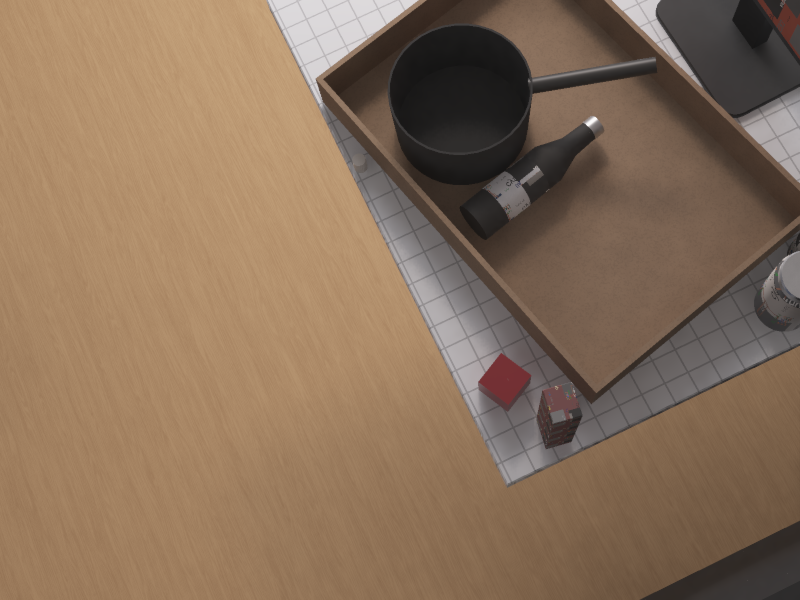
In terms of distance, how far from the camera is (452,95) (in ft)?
5.418

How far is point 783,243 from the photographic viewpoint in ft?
5.094

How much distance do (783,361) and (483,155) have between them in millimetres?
1214

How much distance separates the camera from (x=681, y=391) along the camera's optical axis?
1.508 m

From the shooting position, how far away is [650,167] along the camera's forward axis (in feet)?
5.246

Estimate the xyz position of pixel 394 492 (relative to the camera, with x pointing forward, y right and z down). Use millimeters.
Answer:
(2420, -12, 419)

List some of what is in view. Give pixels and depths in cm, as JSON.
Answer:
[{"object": "box", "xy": [558, 415], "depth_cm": 131.6}, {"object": "bottle", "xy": [526, 180], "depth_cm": 154.5}]

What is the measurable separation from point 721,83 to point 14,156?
5.882 ft

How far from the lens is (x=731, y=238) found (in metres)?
1.560

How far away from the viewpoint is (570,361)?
1455 mm

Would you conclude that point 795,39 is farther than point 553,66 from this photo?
No

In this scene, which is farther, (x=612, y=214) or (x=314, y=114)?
(x=314, y=114)

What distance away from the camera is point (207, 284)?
101.98 inches

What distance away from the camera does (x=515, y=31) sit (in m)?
1.677

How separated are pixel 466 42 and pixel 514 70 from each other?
0.080m

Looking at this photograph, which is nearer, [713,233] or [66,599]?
[713,233]

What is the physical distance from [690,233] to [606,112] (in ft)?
0.718

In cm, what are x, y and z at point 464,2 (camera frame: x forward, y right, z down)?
(169.8, 9.8, -45.4)
